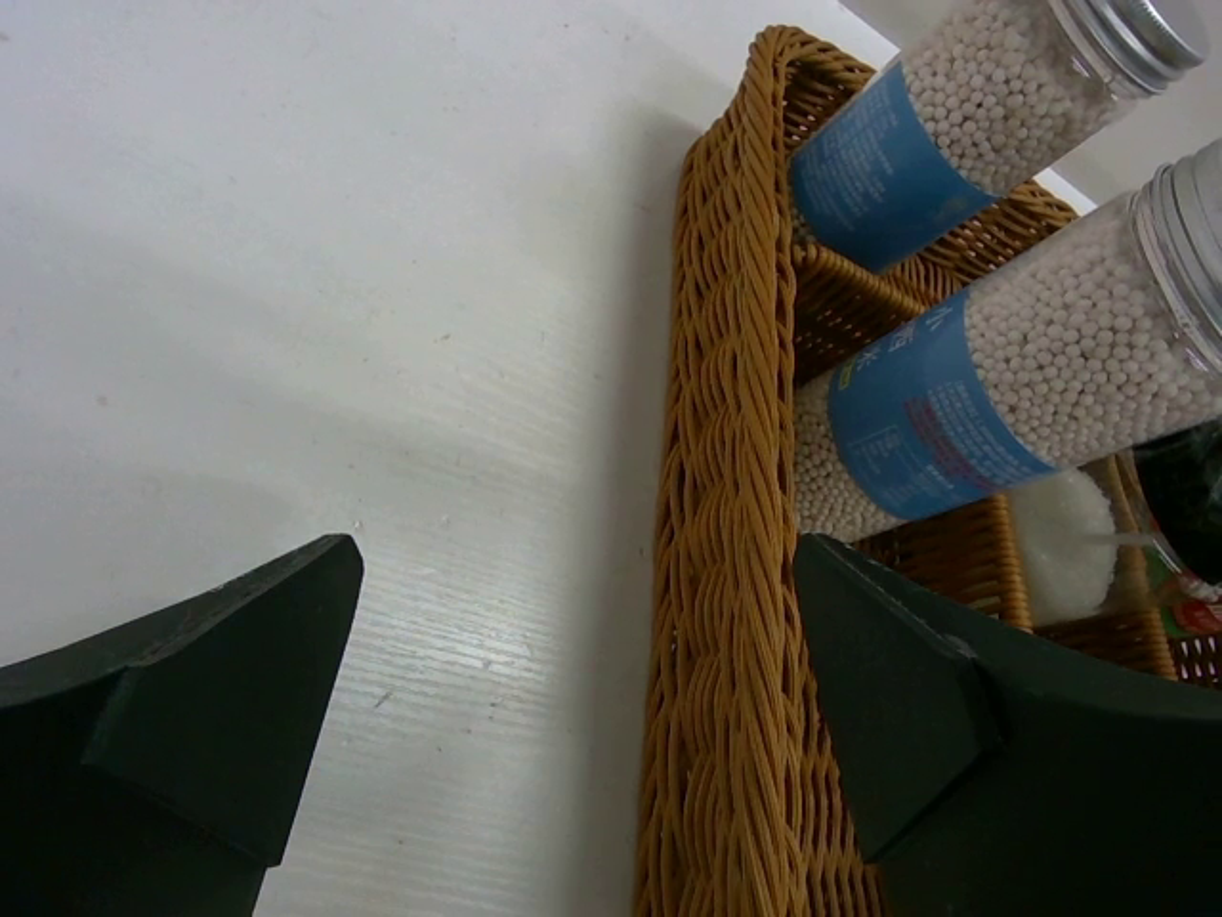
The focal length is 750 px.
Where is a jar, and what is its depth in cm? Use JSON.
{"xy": [1075, 354], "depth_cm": 17.5}
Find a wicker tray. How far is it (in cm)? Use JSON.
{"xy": [745, 820], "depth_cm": 15.9}
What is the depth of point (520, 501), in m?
0.226
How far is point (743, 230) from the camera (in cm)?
23.6
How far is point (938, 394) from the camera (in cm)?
20.3
